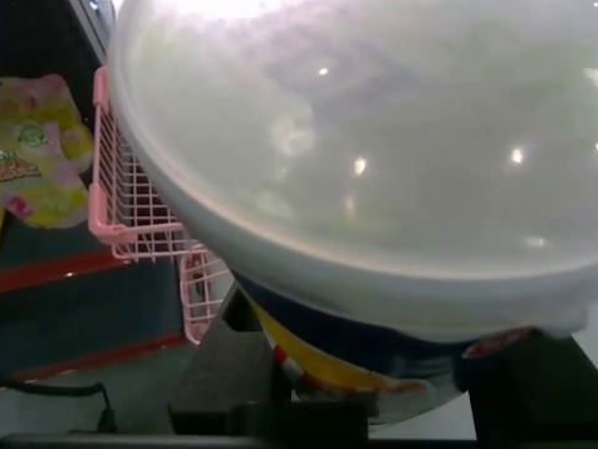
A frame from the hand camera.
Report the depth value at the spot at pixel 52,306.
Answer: 108.9 centimeters
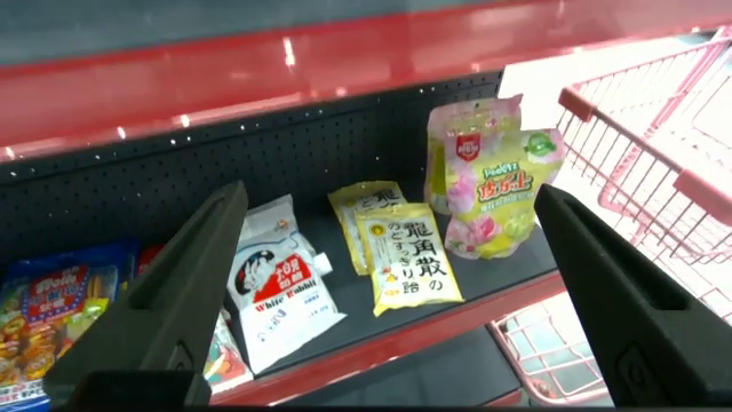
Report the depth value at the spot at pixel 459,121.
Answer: 55.4 centimeters
